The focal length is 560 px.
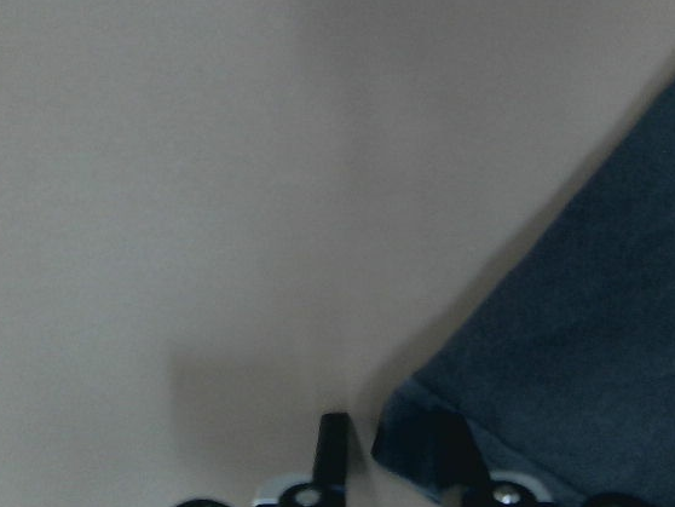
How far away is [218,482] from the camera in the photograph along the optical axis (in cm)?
15.8

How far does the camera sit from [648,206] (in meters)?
0.151

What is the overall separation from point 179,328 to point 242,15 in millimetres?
83

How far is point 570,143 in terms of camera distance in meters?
0.152

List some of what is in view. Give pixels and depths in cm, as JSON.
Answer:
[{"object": "sleeve hem", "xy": [409, 436], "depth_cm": 15.6}]

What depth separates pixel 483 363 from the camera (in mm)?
155

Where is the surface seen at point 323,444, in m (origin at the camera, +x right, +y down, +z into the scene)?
(-0.003, 0.047, 0.140)

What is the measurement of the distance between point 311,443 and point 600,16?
5.54 inches

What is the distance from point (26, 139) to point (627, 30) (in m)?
0.161

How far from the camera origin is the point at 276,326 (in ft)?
0.504

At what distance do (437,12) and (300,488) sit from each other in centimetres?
12.0

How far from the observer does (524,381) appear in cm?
15.4

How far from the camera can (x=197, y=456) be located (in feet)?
0.514

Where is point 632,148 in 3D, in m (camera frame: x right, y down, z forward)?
(0.081, -0.029, 0.151)

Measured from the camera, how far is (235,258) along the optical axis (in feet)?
0.495
